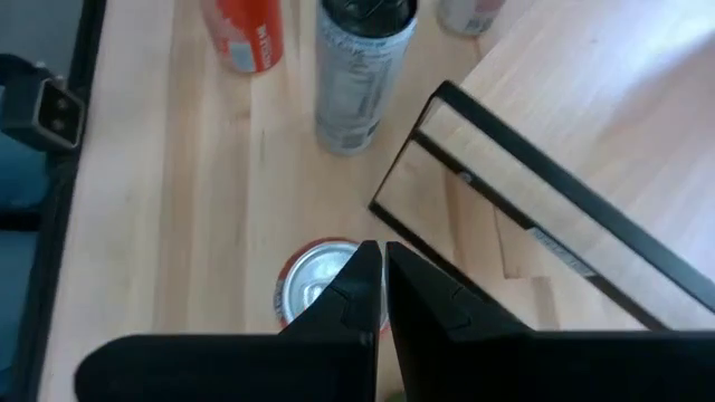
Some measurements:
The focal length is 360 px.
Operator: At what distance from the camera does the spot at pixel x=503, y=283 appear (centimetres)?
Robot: 32
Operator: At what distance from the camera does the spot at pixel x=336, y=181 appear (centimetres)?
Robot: 33
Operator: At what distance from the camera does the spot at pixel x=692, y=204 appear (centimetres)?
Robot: 19
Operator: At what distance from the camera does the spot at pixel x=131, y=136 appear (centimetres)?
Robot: 32
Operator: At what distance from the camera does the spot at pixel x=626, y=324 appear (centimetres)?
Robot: 32
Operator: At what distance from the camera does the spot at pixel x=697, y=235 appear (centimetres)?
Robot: 19
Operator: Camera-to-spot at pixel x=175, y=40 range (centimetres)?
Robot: 35
